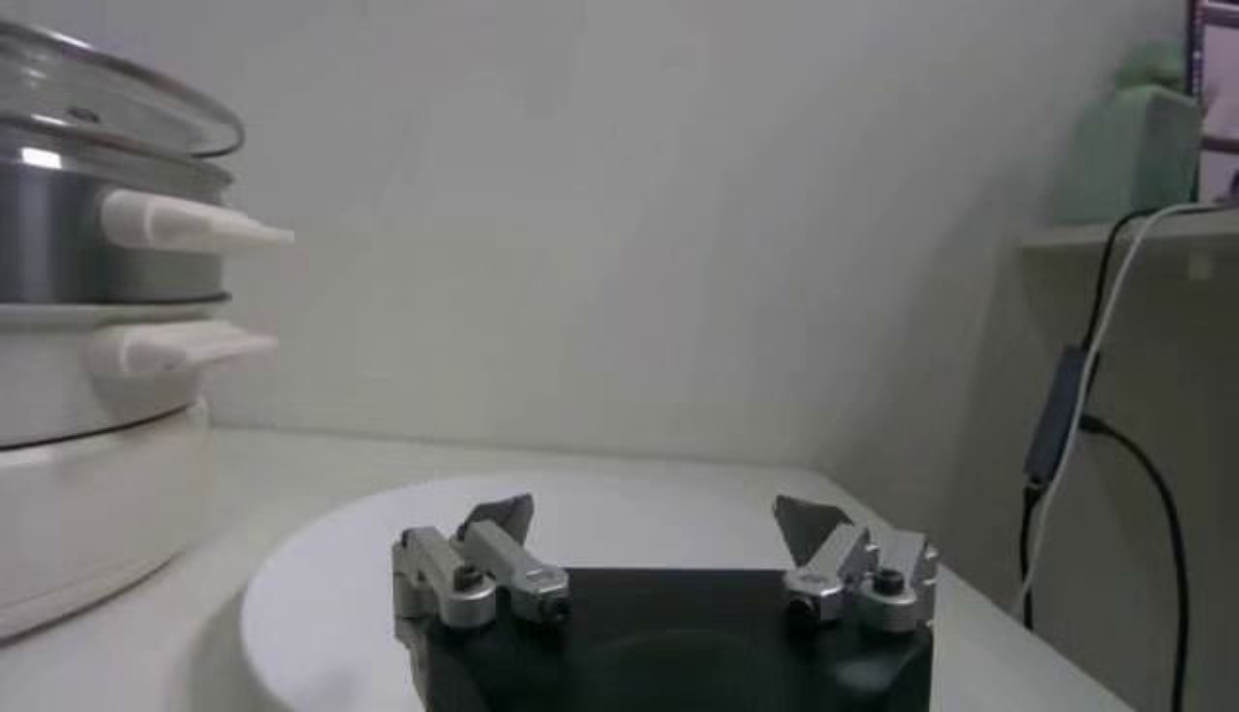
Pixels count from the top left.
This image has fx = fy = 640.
### Judging by the image, how wide do you think the handle at (148, 221) is (cm)? Just the number.
2.3

### how long is the thing, the handle at (148, 221)
In cm, please. Just the number.
8.6

### In this picture, how far from the camera is the handle at (148, 221) (cm)? Just the number.
27.0

### Camera-to-lid at (70, 86) range (cm)? Just the number.
26.4

### What's the straight distance from the lid at (70, 86) over to the handle at (148, 221) (cm)? Just the number.
6.2

